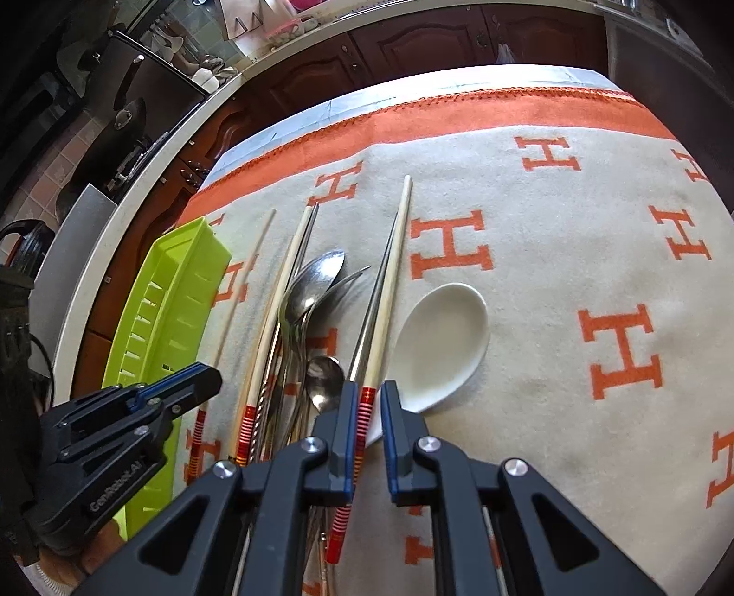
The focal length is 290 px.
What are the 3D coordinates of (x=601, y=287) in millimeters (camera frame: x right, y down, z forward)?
(121, -8, 110)

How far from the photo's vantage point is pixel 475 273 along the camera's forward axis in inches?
5.60

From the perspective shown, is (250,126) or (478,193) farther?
(250,126)

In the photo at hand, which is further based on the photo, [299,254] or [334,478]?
[299,254]

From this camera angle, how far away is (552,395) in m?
0.100

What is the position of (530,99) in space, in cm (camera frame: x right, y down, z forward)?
(16.1, -20.2, 19.7)

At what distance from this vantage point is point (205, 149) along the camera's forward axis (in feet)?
1.787

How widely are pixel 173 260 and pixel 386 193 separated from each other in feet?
0.826

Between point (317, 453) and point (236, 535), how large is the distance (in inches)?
1.40

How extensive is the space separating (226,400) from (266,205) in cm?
18.4

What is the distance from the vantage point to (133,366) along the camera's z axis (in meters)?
0.219

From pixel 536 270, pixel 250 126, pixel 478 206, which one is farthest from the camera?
pixel 250 126

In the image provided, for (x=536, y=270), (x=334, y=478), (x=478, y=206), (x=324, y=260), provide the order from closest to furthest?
(x=334, y=478) → (x=536, y=270) → (x=478, y=206) → (x=324, y=260)

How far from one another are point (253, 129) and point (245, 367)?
2.665 ft

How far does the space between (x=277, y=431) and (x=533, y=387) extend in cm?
13.4

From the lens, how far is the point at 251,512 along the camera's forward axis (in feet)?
0.196

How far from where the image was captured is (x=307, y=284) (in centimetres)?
17.1

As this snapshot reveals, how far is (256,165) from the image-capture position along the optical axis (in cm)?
32.0

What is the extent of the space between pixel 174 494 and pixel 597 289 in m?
0.322

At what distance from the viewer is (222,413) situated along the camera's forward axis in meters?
0.165

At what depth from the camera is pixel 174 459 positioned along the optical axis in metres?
0.162

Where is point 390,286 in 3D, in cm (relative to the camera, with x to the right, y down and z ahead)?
(1.3, -0.6, 15.6)

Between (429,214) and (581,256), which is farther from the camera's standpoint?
(429,214)
